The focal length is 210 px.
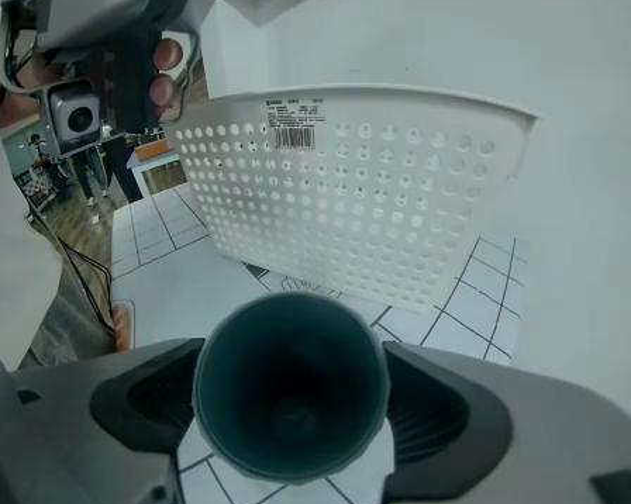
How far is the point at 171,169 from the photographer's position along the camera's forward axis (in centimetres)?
308.9

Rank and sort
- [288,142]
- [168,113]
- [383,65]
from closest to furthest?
[168,113] → [288,142] → [383,65]

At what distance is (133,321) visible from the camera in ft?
0.692

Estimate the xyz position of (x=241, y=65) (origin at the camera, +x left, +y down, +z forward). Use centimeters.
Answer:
(32.1, -85.8, 72.0)

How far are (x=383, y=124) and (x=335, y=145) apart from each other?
0.124 ft

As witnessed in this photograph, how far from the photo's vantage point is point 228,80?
74.2 cm

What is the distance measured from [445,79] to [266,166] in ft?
1.626

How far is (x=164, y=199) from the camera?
491mm

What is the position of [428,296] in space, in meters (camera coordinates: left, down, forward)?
(-0.123, 0.049, 0.218)

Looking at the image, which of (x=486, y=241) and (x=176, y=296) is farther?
(x=486, y=241)

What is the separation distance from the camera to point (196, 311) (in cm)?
23.6

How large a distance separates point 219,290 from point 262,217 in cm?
12.3

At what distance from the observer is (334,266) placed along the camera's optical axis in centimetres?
23.6

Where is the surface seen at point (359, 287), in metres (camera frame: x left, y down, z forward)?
(-0.052, 0.042, 0.247)

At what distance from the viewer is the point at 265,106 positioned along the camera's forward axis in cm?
13.7

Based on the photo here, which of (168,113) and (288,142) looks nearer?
(168,113)

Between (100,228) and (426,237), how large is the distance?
3.271 m

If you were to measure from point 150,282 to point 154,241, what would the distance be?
12.1cm

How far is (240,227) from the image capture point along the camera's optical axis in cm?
24.6

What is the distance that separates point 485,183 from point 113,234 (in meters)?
0.626

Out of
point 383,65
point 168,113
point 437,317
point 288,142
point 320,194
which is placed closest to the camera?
point 168,113

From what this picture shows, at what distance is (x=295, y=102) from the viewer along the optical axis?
13.0 centimetres

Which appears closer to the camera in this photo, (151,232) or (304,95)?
(304,95)
